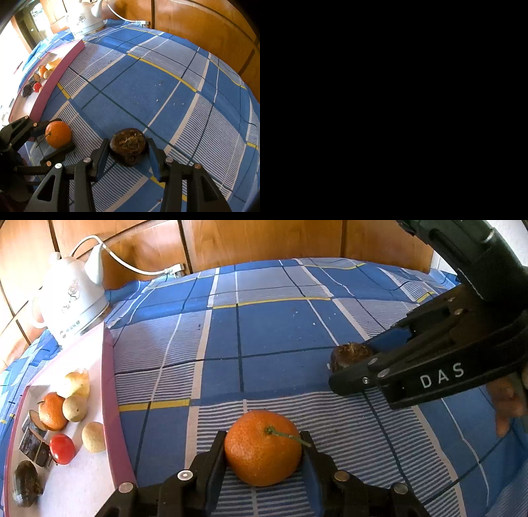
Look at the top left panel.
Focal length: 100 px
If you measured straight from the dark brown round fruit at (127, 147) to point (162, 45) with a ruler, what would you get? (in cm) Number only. 26.2
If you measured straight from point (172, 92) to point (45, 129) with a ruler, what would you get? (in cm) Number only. 21.3
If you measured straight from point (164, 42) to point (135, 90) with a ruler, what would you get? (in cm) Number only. 20.2
